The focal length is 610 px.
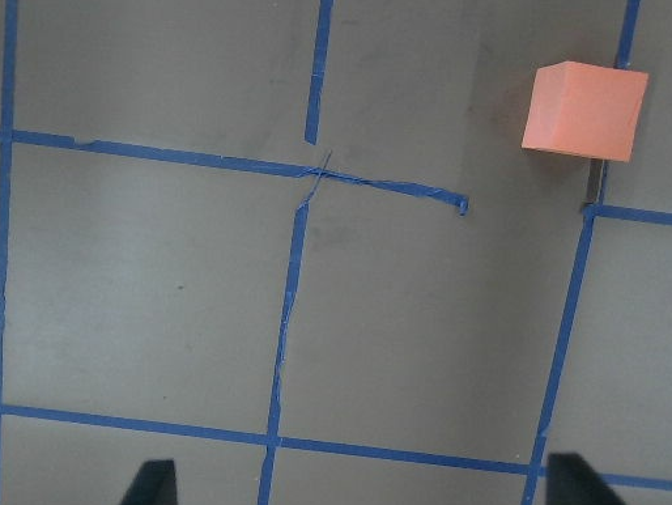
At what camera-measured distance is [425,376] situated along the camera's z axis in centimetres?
53.1

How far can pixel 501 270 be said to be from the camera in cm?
51.6

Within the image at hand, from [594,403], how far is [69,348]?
459mm

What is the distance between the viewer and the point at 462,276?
20.28 inches

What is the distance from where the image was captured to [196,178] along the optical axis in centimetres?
48.9

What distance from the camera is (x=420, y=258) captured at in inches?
20.09

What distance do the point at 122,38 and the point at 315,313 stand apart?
0.27 meters

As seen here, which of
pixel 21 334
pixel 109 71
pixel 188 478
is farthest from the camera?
pixel 188 478

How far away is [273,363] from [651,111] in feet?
1.22

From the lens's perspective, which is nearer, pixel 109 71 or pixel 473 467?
pixel 109 71

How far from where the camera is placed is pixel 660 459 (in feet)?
1.82

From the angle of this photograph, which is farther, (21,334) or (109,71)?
(21,334)

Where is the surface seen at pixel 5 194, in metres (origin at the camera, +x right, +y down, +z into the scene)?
(-0.269, -0.047, 0.484)

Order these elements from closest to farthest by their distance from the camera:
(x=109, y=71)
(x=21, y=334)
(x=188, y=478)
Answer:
(x=109, y=71), (x=21, y=334), (x=188, y=478)

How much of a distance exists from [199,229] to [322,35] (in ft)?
0.60

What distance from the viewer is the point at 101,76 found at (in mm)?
470

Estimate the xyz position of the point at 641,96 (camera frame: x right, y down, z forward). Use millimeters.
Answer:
(215, -110, 436)

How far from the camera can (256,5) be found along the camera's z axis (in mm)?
465

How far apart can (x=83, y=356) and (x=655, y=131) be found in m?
0.51

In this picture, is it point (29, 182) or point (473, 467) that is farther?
point (473, 467)

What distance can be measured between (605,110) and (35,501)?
1.885 feet

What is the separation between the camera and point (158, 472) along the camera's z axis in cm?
13.7

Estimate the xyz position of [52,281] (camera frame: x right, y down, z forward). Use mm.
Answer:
(-237, 25, 500)
